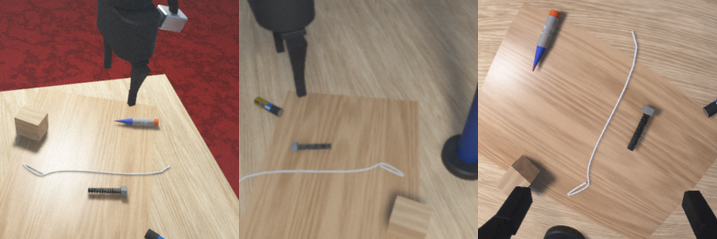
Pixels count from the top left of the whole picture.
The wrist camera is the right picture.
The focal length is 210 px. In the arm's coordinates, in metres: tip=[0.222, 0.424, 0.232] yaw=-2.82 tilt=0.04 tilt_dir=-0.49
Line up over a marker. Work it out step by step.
Marker: pixel (546, 35)
Spot straight below the gripper: (613, 115)
Offset right in the image ~ -0.100 m
Offset up in the image ~ 0.124 m
Image right, in the arm's axes = (cos(yaw), sin(yaw)) = (cos(-2.82), sin(-2.82)) = (-0.949, -0.316)
Image up, in the arm's axes = (-sin(yaw), cos(yaw)) = (0.316, -0.949)
Move = offset right * image right + offset up * image up = -0.100 * (-0.949, -0.316) + 0.124 * (0.316, -0.949) = (0.134, -0.086) m
Goal = tip + move = (0.222, 0.424) + (0.134, -0.086) = (0.356, 0.338) m
Distance to move = sqrt(0.134**2 + (-0.086)**2) = 0.159 m
Already lined up (within 0.02 m)? 0.159 >= 0.02, so no
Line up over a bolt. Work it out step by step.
Bolt: pixel (641, 126)
Spot straight below the gripper: (613, 115)
Offset right in the image ~ 0.043 m
Offset up in the image ~ -0.012 m
Image right, in the arm's axes = (cos(yaw), sin(yaw)) = (cos(-2.82), sin(-2.82)) = (-0.949, -0.316)
Image up, in the arm's axes = (-sin(yaw), cos(yaw)) = (0.316, -0.949)
Move = offset right * image right + offset up * image up = 0.043 * (-0.949, -0.316) + (-0.012) * (0.316, -0.949) = (-0.045, -0.002) m
Goal = tip + move = (0.222, 0.424) + (-0.045, -0.002) = (0.177, 0.422) m
Distance to move = sqrt((-0.045)**2 + (-0.002)**2) = 0.045 m
Already lined up (within 0.02 m)? 0.045 >= 0.02, so no
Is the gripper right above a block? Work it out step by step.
Block: pixel (518, 175)
Spot straight below the gripper: (613, 115)
Offset right in the image ~ -0.145 m
Offset up in the image ~ -0.089 m
Image right, in the arm's axes = (cos(yaw), sin(yaw)) = (cos(-2.82), sin(-2.82)) = (-0.949, -0.316)
Image up, in the arm's axes = (-sin(yaw), cos(yaw)) = (0.316, -0.949)
Move = offset right * image right + offset up * image up = -0.145 * (-0.949, -0.316) + (-0.089) * (0.316, -0.949) = (0.109, 0.130) m
Goal = tip + move = (0.222, 0.424) + (0.109, 0.130) = (0.331, 0.554) m
Distance to move = sqrt(0.109**2 + 0.130**2) = 0.170 m
Lined up (within 0.02 m)? 0.170 >= 0.02, so no
